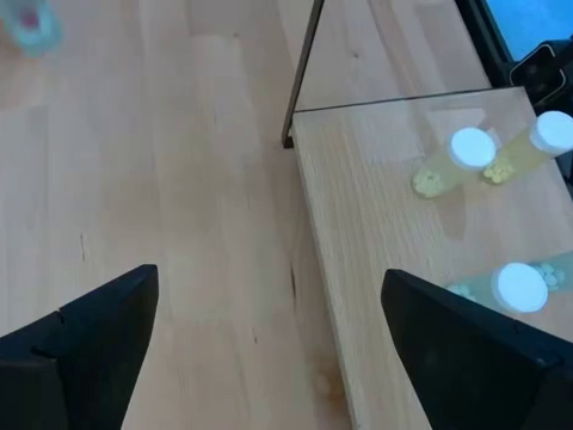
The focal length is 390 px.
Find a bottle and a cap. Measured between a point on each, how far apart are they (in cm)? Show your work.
Bottle: at (552, 137), depth: about 23.2 cm
Cap: at (521, 288), depth: about 20.5 cm
Difference in the image plane: about 9.5 cm
Depth difference = 23.2 - 20.5 = 2.7 cm
Distance = sqrt(difference in the image plane^2 + depth difference^2) = sqrt(9.5^2 + 2.7^2) = 9.9 cm
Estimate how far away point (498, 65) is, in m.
0.373
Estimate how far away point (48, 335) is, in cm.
6.5
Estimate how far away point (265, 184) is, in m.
0.337
